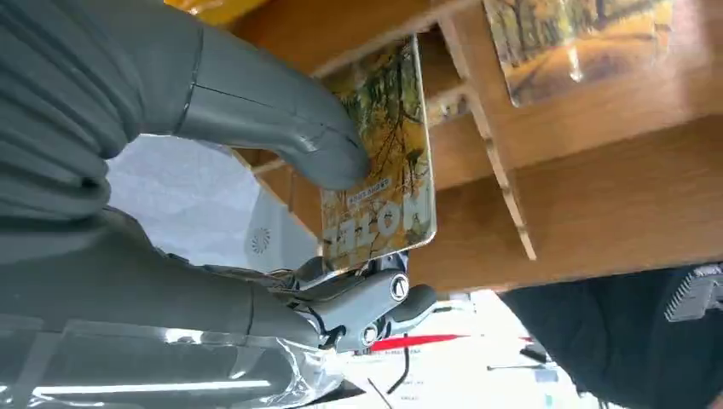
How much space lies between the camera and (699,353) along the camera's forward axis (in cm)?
55.1

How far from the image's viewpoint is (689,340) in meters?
0.558

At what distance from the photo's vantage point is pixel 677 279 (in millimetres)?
570

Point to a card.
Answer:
[379, 170]

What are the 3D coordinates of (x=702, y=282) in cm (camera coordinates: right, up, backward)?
(52.3, -11.6, -56.1)

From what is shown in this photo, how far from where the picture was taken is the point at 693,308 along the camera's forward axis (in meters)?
0.560

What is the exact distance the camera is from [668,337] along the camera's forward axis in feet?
1.852

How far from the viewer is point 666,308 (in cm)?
57.0

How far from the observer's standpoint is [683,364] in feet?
1.824

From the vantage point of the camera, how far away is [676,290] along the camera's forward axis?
56.8 centimetres
